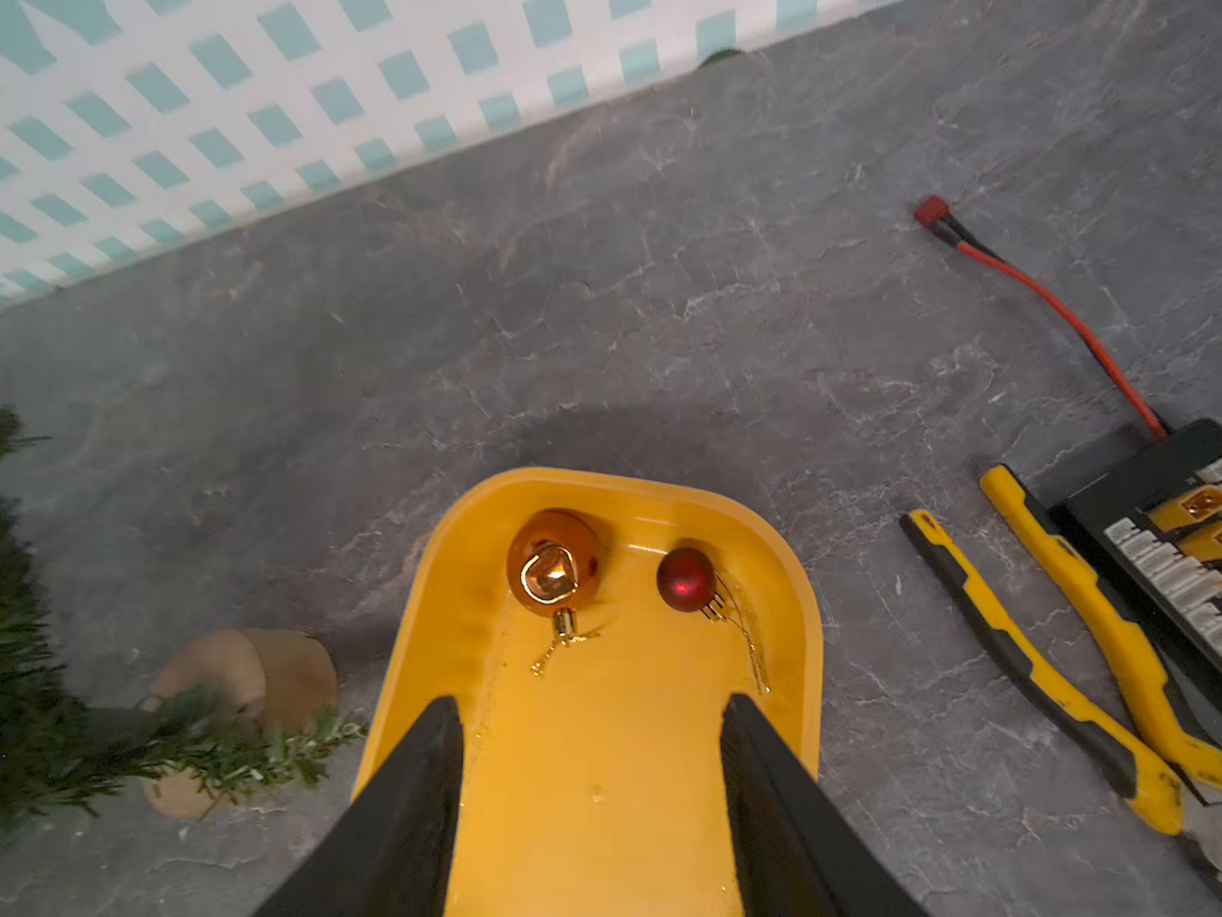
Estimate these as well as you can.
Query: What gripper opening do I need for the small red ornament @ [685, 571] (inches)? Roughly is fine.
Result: Roughly 1in
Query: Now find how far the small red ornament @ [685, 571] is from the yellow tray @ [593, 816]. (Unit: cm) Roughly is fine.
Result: Roughly 11cm
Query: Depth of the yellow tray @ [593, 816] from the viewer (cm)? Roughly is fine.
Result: Roughly 23cm
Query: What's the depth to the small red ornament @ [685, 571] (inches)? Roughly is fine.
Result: Roughly 9in
